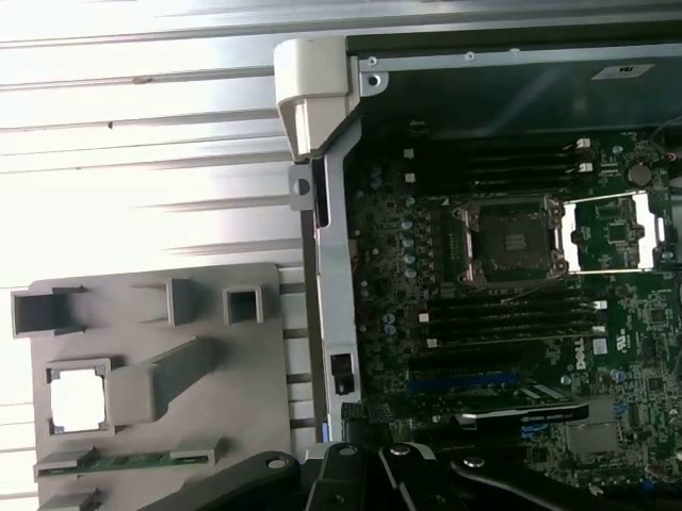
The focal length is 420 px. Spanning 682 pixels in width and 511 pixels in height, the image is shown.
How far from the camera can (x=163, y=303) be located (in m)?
0.364

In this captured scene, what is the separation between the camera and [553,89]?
275mm

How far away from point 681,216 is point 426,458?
1.331 ft

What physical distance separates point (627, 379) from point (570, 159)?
0.644ft

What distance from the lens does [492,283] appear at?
0.357 metres

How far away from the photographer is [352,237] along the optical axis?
1.160ft

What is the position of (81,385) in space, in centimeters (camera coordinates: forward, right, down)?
(34.5, -21.4, 10.4)

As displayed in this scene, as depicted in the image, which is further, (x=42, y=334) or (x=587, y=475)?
(x=587, y=475)

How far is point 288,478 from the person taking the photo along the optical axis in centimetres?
10.1

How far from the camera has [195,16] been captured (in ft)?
1.249

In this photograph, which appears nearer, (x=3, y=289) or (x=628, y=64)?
(x=628, y=64)

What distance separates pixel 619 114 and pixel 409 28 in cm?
19.3

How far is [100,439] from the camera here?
358mm

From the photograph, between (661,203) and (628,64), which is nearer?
(628,64)

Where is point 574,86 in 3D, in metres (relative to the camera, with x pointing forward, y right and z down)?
(0.273, 0.153, -0.114)

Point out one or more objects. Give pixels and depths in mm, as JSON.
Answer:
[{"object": "green memory stick", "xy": [129, 461], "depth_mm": 349}, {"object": "motherboard socket", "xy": [510, 240], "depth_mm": 359}]

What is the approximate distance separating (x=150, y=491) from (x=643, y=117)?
51.8 centimetres

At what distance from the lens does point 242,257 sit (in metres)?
0.374
